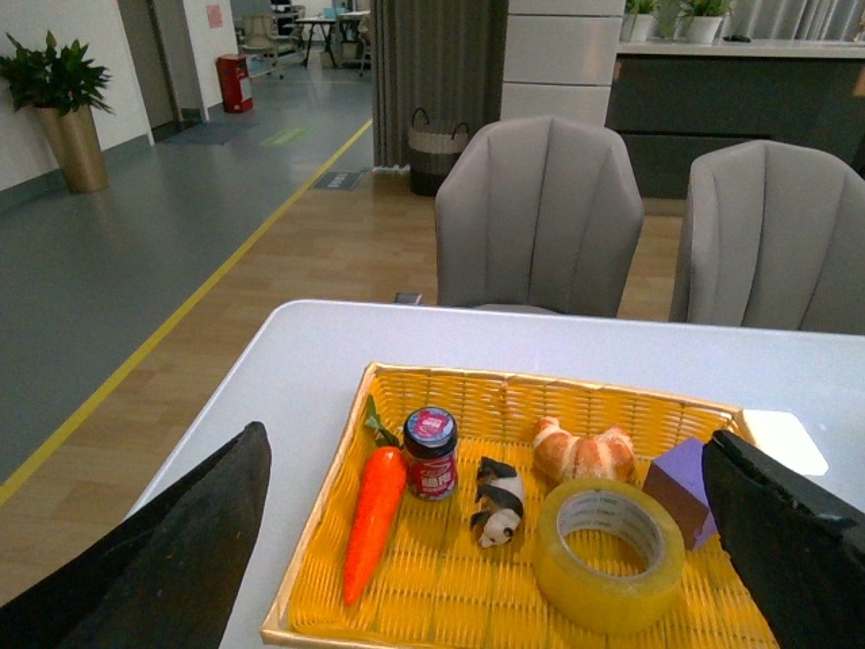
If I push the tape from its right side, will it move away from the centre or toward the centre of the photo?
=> toward the centre
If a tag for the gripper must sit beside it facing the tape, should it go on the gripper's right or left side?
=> right
